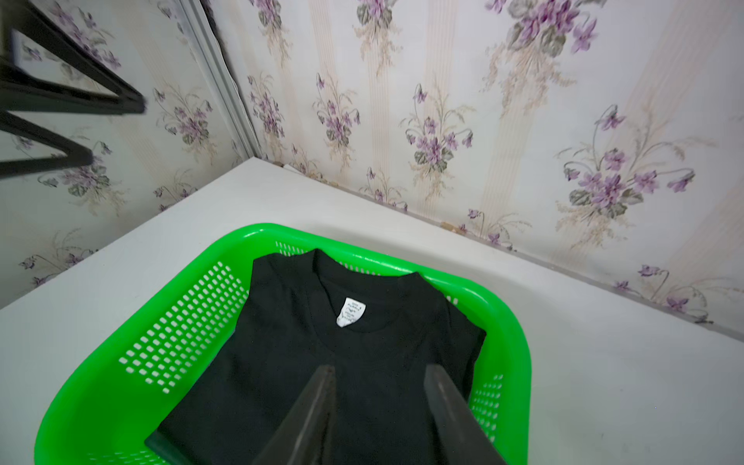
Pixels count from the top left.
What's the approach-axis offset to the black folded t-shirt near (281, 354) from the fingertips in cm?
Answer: The approach-axis offset between the TCP and the black folded t-shirt near (281, 354) is 14 centimeters.
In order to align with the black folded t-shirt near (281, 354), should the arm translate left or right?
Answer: In the photo, the black folded t-shirt near (281, 354) is found to the left of the gripper.
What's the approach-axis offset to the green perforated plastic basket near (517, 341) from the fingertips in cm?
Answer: Looking down the gripper's axis, the fingertips are behind the green perforated plastic basket near (517, 341) by 10 centimeters.
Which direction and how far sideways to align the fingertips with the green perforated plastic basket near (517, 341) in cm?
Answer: The left-right offset of the green perforated plastic basket near (517, 341) with respect to the end effector is 12 centimeters right.
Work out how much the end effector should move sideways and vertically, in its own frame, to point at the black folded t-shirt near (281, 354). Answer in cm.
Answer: Aligning the claw with the black folded t-shirt near (281, 354) in the tool frame takes 10 centimeters left and 15 centimeters down.
